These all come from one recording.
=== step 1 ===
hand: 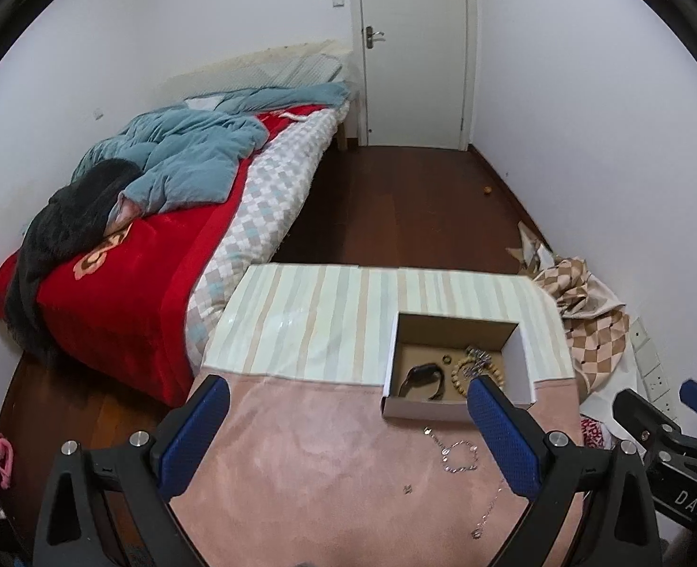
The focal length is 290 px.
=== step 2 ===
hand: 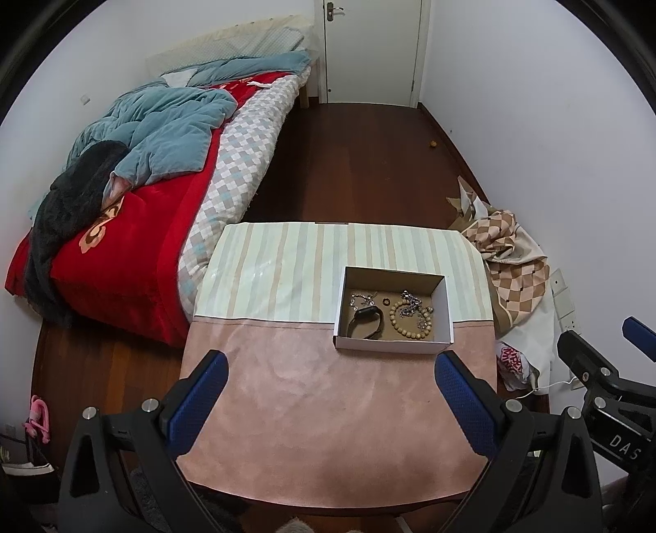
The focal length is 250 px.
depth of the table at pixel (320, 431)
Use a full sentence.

The table at pixel (320, 431) lies at roughly 34.1 centimeters from the camera.

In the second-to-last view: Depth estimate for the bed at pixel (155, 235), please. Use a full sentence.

The bed at pixel (155, 235) lies at roughly 56.8 centimeters from the camera.

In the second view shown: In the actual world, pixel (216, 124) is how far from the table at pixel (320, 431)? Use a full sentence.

The distance separating pixel (216, 124) and the table at pixel (320, 431) is roughly 93.4 centimeters.

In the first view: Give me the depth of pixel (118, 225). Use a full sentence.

Along the camera's viewing axis, pixel (118, 225) is 62.9 centimeters out.

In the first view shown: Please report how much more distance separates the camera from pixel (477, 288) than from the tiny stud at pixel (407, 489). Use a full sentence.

Behind the tiny stud at pixel (407, 489), at a greater camera distance, sits pixel (477, 288), by 21.5 centimeters.

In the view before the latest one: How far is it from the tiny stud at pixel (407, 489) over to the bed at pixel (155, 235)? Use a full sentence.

From the tiny stud at pixel (407, 489) to the bed at pixel (155, 235) it is 69.9 centimeters.

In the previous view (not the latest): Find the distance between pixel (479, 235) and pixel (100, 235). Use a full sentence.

The distance separating pixel (479, 235) and pixel (100, 235) is roughly 156.4 centimeters.

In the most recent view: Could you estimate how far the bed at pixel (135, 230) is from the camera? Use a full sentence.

Along the camera's viewing axis, the bed at pixel (135, 230) is 48.1 centimeters out.

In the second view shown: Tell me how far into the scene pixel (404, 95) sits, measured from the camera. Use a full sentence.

Pixel (404, 95) appears at a camera distance of 182.3 centimeters.

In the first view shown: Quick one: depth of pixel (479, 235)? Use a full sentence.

The z-distance from the camera to pixel (479, 235) is 134.1 centimeters.

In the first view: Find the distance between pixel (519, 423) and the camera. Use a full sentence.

Along the camera's viewing axis, pixel (519, 423) is 7.1 centimeters out.

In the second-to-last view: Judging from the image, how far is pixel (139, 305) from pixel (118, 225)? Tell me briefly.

Straight-line distance, pixel (139, 305) to pixel (118, 225): 40.0 centimeters.

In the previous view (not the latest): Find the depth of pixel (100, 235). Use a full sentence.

Pixel (100, 235) appears at a camera distance of 60.9 centimeters.

